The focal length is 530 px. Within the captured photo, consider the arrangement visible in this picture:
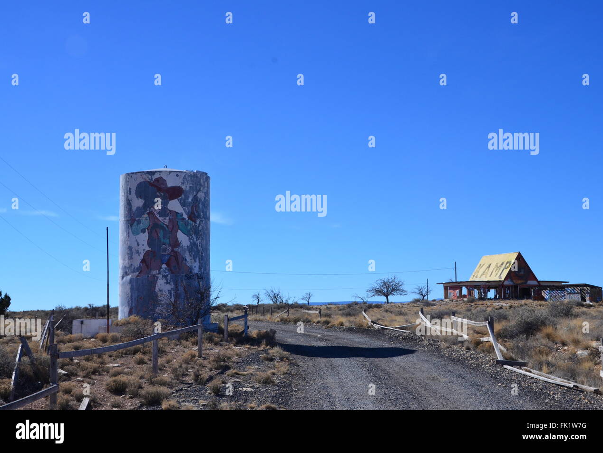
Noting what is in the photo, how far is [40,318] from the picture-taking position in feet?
126

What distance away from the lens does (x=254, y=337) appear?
82.4ft

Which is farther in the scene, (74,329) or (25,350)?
(74,329)

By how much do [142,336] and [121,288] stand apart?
927 cm

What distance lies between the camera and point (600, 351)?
12.6m

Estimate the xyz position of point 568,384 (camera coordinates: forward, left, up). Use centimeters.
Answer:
(1249, -634, -374)

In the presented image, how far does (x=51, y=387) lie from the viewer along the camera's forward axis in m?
9.96

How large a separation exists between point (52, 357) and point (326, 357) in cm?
1121

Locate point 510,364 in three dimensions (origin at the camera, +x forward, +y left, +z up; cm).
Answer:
(1520, -604, -397)

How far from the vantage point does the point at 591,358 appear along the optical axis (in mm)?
16165

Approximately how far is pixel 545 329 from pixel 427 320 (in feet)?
20.7

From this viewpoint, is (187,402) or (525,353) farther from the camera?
(525,353)

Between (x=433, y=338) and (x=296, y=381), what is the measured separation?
9.41m

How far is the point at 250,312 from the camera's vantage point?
54.4 metres

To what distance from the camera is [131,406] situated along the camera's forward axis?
11.3 meters

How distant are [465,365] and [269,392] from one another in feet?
22.4

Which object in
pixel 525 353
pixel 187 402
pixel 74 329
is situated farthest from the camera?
pixel 74 329

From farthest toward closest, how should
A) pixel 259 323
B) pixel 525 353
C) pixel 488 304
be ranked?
pixel 488 304, pixel 259 323, pixel 525 353

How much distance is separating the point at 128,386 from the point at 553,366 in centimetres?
1159

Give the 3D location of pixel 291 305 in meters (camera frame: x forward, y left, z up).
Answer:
(60.56, 1.18, -9.04)

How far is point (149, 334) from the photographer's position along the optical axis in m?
23.7

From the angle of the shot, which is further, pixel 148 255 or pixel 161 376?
pixel 148 255
